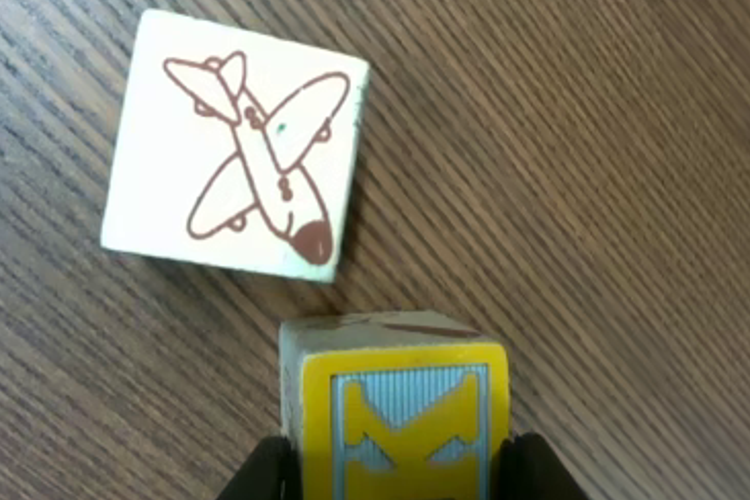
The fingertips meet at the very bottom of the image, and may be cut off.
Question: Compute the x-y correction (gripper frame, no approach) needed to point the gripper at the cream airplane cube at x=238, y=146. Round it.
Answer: The sideways and vertical offset from the gripper's axis to the cream airplane cube at x=238, y=146 is 2 centimeters left and 5 centimeters up.

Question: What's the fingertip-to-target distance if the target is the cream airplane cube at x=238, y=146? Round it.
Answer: The separation between the fingertips and the cream airplane cube at x=238, y=146 measures 5 centimeters.

